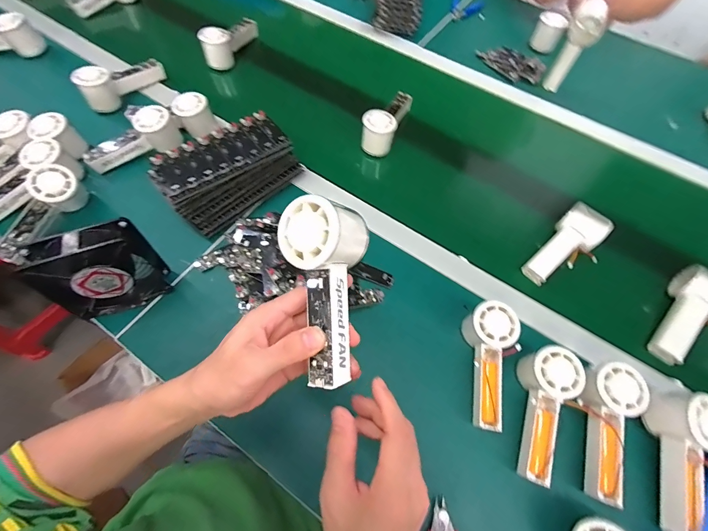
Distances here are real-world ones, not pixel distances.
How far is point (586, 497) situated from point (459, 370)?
0.192 meters

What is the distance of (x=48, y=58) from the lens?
2.476 feet

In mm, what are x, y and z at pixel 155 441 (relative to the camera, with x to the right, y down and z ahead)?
(-176, 155, 293)

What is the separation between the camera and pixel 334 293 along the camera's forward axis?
10.42 inches

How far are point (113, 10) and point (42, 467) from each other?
1033 mm

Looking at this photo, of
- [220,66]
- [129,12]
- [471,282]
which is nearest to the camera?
[471,282]

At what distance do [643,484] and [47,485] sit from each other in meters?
0.619

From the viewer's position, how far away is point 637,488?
1.285ft

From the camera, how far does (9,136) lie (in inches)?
21.37

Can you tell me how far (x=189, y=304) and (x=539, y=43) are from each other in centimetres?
93.9

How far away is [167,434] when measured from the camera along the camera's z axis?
293 mm

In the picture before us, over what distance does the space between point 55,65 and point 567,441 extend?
4.040 feet

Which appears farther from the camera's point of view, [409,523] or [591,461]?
[591,461]

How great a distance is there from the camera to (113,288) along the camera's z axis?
1.403 feet

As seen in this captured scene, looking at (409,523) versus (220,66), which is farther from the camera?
(220,66)

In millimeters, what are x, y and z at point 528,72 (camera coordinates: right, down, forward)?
(400, -442, 759)

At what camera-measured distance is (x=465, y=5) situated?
0.863 metres

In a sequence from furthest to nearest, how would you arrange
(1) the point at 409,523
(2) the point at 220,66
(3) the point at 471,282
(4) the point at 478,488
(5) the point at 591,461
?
(2) the point at 220,66 > (3) the point at 471,282 > (4) the point at 478,488 > (5) the point at 591,461 > (1) the point at 409,523

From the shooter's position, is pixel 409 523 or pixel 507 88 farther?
pixel 507 88

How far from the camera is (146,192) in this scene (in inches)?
23.94

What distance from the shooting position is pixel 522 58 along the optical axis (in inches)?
30.76

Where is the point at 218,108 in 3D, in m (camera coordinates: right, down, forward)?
(-0.322, -0.373, 0.788)

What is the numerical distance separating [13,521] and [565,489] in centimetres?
53.9
